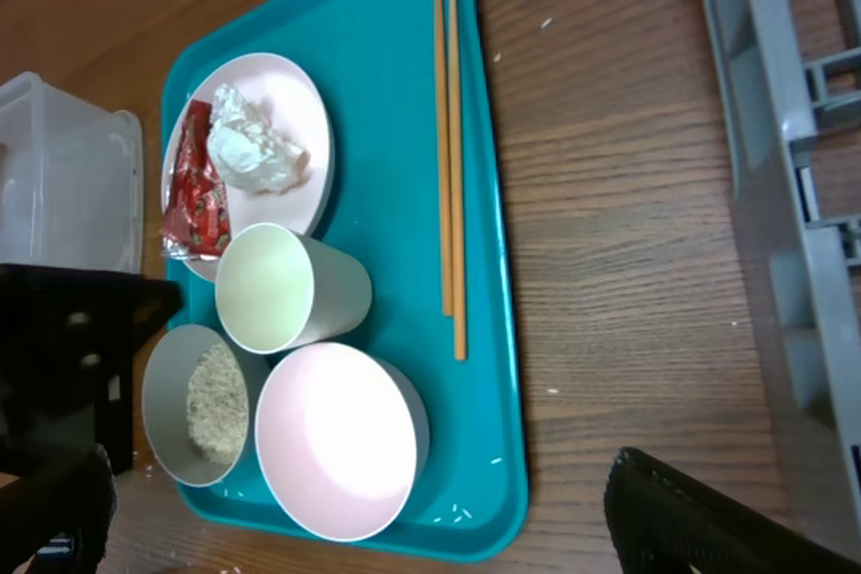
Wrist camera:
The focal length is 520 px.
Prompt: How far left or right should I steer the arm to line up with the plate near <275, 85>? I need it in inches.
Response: left: 2.7 inches

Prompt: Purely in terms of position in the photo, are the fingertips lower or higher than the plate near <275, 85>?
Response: lower

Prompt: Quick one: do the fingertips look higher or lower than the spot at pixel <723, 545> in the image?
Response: higher

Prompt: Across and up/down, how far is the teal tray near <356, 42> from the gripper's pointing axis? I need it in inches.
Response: left: 0.1 inches, up: 3.0 inches

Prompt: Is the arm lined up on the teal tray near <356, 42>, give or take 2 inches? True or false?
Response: false

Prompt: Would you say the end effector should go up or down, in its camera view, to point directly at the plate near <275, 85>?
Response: up

